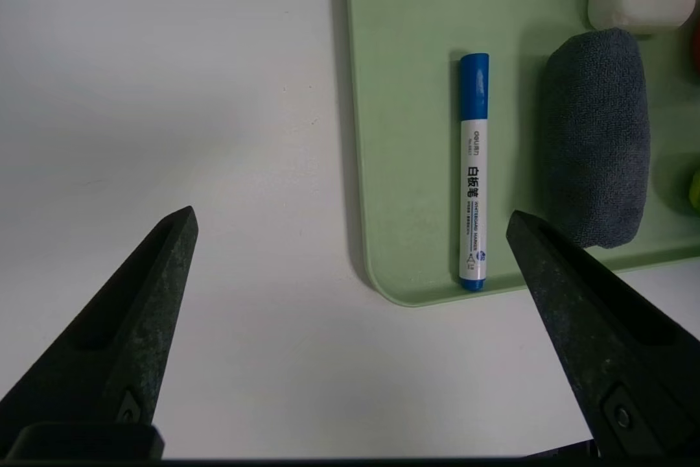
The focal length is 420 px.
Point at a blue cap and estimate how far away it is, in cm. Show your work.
Location: (473, 72)
Opposite edges: (472, 119), (474, 54)
Size in pixels = sqrt((474 - 472)**2 + (119 - 54)**2) = 65 px
Actual size ~ 3.7 cm
Depth = focal length * actual size / size in pixels = 420 * 3.7 / 65 = 23.9 cm
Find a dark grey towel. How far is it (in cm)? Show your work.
Location: (594, 128)
Opposite edges: (586, 33), (601, 246)
Size in pixels = sqrt((601 - 586)**2 + (246 - 33)**2) = 214 px
Actual size ~ 12.2 cm
Depth = focal length * actual size / size in pixels = 420 * 12.2 / 214 = 23.9 cm
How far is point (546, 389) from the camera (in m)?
0.313
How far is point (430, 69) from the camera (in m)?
0.253
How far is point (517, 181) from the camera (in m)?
0.277
